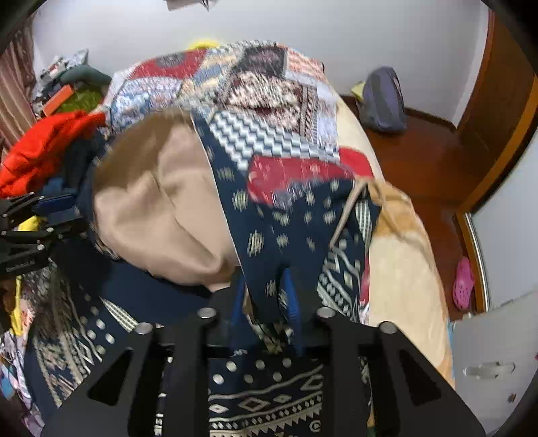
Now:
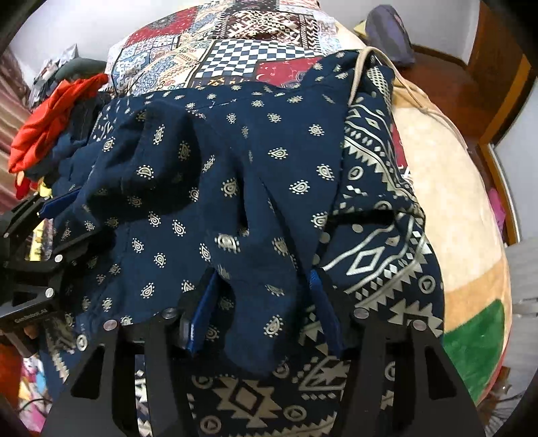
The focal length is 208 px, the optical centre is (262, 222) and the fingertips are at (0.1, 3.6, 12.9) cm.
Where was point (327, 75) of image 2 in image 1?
[315, 210]
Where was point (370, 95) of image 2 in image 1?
[353, 240]
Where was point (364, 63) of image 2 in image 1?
[355, 201]
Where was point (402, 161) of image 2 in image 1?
[365, 298]
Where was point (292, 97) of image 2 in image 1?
[279, 235]
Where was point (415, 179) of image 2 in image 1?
[372, 314]
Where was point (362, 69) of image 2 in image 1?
[352, 208]
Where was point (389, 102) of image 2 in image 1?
[368, 243]
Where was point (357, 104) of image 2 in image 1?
[339, 249]
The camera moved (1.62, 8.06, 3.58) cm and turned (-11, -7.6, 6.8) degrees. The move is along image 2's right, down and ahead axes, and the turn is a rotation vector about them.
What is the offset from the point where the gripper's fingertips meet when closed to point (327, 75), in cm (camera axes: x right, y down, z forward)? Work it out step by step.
Same point in image 1: (315, 210)
Lens distortion: too large to triangulate
Estimated depth ≈ 14.9 cm
Right of the camera ≈ 5.9 cm
Down from the camera ≈ -13.5 cm
From the fingertips = (right, down, depth) − fingertips = (5.9, -13.5, 14.9) − (0.1, 3.6, 12.9) = (5.8, -17.1, 2.0) cm
Between the fingers? no
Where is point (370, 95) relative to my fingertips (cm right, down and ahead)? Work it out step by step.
Same point in image 1: (353, 240)
Lens distortion: too large to triangulate
Estimated depth ≈ 13.8 cm
Right of the camera ≈ 9.4 cm
Down from the camera ≈ -11.0 cm
From the fingertips = (right, down, depth) − fingertips = (9.4, -11.0, 13.8) − (0.1, 3.6, 12.9) = (9.3, -14.6, 0.9) cm
Between the fingers? no
